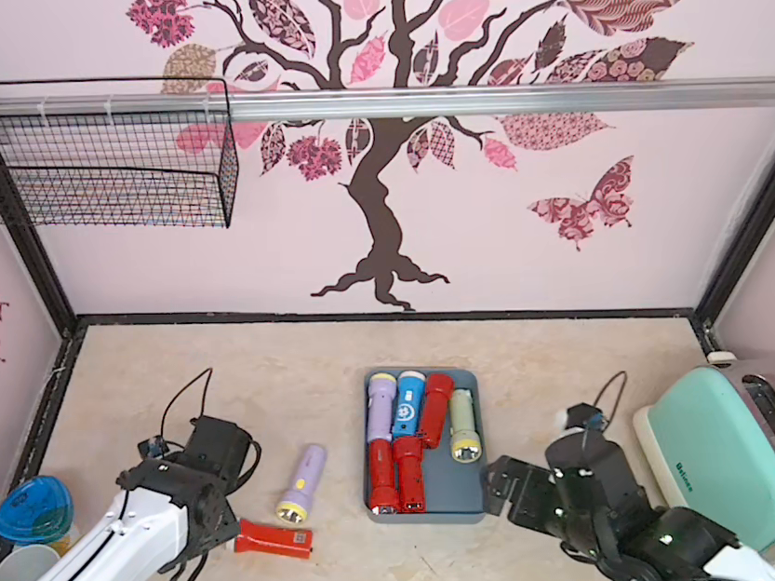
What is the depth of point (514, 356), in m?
1.184
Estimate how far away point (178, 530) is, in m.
0.584
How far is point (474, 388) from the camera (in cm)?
109.6
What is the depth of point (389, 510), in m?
0.960
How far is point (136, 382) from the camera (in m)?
1.153
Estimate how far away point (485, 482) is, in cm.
78.4
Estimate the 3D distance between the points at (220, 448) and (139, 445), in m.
0.160
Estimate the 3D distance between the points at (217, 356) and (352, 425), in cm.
28.3
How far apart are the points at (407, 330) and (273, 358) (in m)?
0.249
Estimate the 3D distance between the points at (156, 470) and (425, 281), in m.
0.735
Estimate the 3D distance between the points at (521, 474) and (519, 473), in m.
0.009
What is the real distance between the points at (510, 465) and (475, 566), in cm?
26.4
